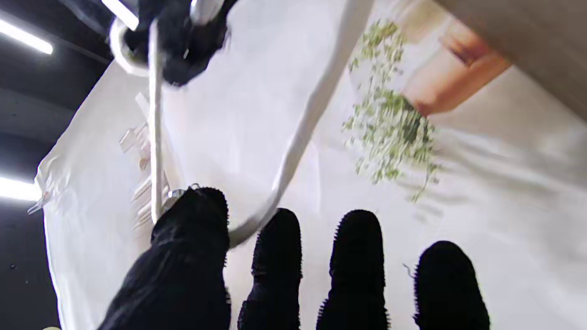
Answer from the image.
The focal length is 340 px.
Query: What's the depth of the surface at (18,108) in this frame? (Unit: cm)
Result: 268.4 cm
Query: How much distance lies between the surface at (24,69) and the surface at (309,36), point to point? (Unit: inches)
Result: 125.8 in
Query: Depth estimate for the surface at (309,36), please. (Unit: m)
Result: 0.606 m
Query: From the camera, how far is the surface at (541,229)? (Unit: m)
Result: 0.384 m
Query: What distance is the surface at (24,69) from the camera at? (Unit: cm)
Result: 273.2 cm
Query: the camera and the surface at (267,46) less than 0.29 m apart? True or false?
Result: False
